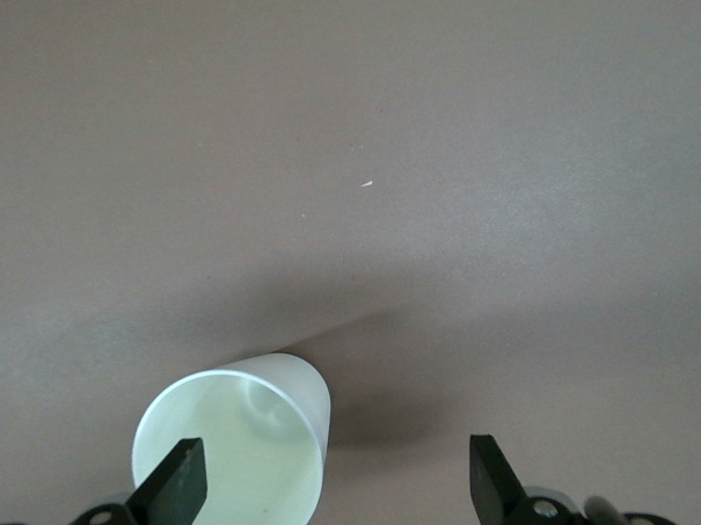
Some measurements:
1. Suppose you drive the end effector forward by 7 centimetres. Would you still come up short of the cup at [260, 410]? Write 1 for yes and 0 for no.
1
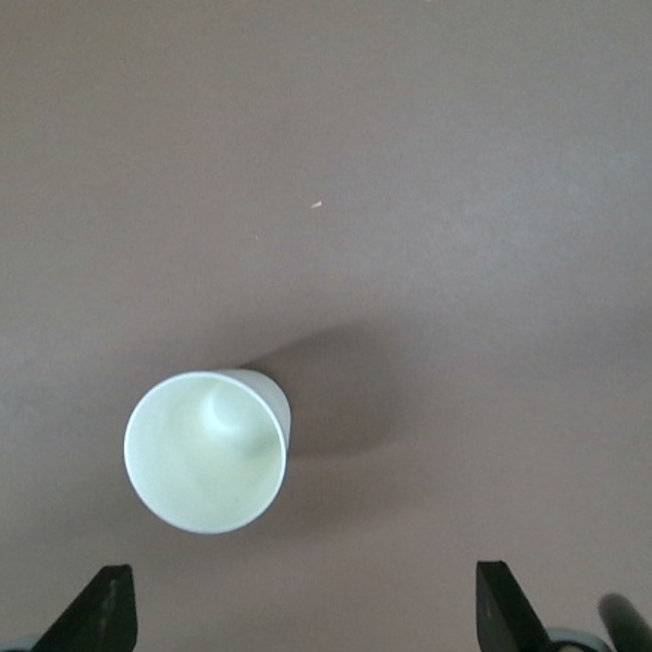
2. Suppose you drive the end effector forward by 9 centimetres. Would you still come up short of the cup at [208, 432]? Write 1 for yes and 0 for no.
1
